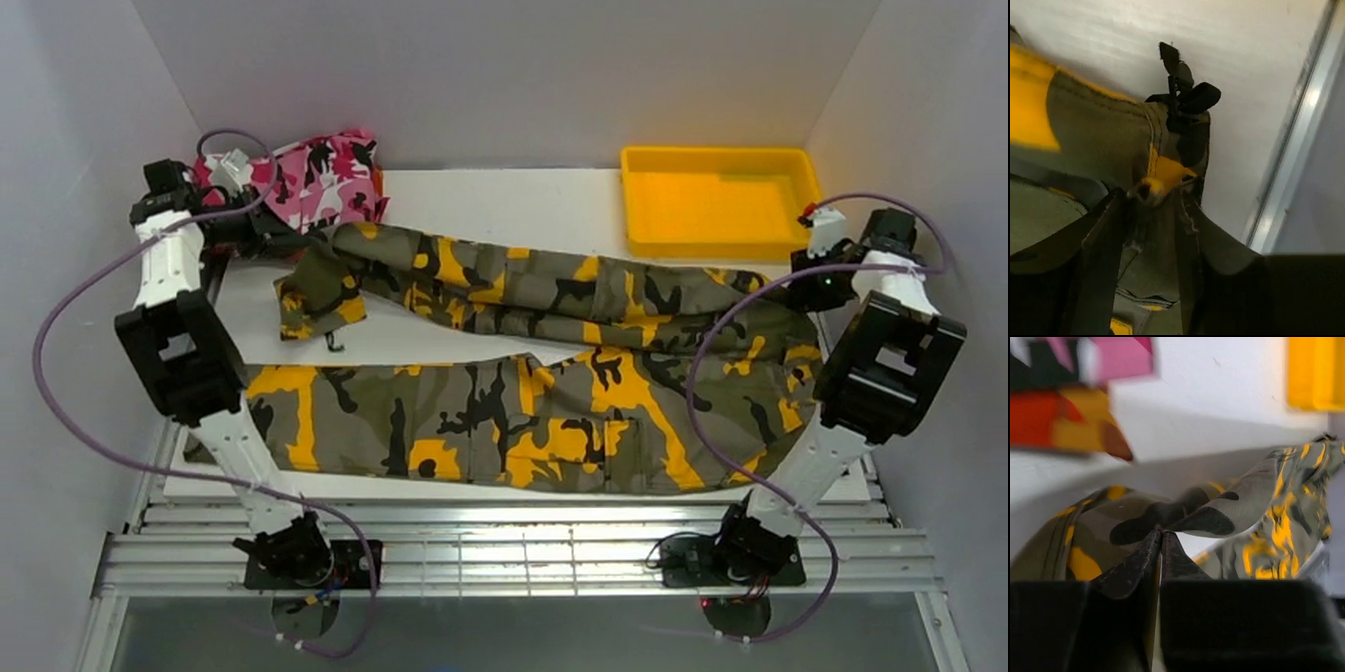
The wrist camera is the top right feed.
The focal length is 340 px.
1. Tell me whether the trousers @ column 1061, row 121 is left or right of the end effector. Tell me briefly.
Confirmed: left.
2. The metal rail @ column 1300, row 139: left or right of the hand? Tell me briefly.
The metal rail @ column 1300, row 139? right.
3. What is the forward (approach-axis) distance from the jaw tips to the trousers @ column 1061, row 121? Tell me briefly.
1.1 inches more.
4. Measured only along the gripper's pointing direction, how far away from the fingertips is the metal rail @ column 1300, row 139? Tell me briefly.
2.5 inches forward.
